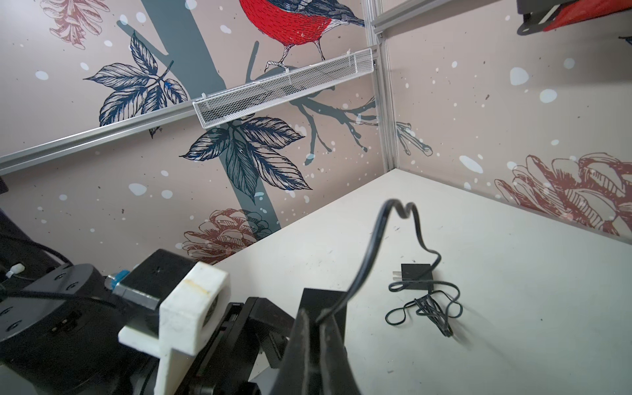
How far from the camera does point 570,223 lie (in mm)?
438

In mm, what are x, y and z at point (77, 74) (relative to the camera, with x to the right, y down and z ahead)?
(-474, -223, 441)

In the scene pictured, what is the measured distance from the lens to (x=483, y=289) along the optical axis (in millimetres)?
351

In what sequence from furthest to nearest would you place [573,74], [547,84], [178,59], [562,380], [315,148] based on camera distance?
[315,148]
[178,59]
[547,84]
[573,74]
[562,380]

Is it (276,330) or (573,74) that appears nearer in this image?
(276,330)

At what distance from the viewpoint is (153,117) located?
0.490m

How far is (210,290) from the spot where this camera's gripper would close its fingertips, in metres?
0.058

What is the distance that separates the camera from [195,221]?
0.617 meters

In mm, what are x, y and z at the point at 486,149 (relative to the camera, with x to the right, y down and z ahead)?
(413, -100, 534)

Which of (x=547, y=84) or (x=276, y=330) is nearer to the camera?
(x=276, y=330)

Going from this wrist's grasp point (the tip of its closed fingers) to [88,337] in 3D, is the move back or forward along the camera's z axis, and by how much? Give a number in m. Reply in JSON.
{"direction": "forward", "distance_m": 0.050}

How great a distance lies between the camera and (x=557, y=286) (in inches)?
12.82

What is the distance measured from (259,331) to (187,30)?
0.596m

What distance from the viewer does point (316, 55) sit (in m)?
0.627

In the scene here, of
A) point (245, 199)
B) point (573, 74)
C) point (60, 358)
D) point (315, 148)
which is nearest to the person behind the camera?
point (60, 358)

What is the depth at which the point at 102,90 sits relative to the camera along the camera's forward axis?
463 mm

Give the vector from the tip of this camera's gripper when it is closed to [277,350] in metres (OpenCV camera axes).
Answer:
(-0.031, 0.074, 0.094)

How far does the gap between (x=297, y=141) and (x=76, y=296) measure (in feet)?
1.908

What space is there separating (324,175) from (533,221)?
0.516 m

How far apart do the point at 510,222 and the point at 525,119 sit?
0.648 feet

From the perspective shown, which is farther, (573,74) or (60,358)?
(573,74)

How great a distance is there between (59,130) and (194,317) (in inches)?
23.83

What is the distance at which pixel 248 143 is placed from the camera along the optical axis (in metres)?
0.617

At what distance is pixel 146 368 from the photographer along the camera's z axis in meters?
0.169

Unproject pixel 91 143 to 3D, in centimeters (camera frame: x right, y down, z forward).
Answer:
(-46.0, -9.8, 45.4)

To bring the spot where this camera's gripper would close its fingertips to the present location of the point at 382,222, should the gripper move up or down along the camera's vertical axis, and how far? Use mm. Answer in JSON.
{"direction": "up", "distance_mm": 40}

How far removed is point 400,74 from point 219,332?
73.8 cm
